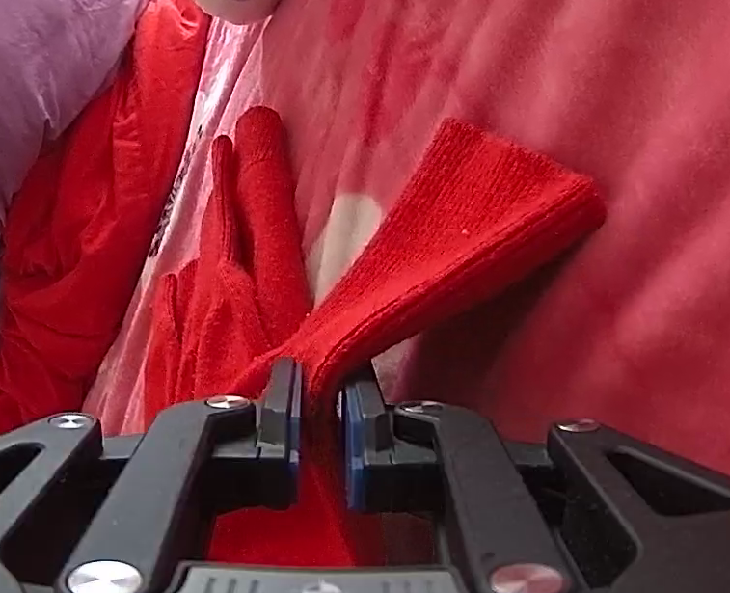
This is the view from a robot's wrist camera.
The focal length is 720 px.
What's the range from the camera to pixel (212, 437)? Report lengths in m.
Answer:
0.093 metres
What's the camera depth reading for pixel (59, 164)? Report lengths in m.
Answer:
0.648 metres
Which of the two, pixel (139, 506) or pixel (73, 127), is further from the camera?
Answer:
pixel (73, 127)
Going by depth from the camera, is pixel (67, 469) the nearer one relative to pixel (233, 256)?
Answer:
yes
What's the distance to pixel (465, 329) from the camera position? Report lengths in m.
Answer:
0.169 metres
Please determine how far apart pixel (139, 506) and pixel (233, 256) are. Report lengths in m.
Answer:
0.236 metres
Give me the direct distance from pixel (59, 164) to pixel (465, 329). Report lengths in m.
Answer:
0.591 metres
